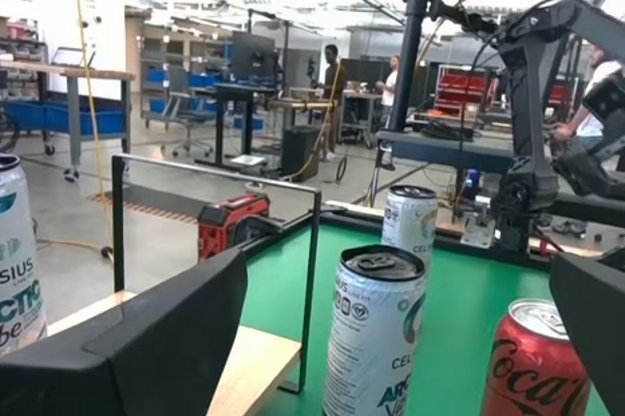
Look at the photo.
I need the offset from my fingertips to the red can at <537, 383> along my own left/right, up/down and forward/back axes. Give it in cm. right by 9.7 cm, down by 14.3 cm, forward by 11.2 cm
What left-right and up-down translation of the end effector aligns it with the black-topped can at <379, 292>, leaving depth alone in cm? left by 0.0 cm, down by 8.1 cm
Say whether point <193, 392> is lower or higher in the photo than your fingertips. lower
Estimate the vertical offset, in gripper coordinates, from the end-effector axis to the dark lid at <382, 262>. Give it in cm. down by 7.5 cm
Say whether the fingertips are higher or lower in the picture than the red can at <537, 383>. higher
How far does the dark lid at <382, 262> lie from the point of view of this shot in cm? approx. 26.7 cm
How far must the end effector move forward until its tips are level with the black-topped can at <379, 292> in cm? approx. 11.7 cm
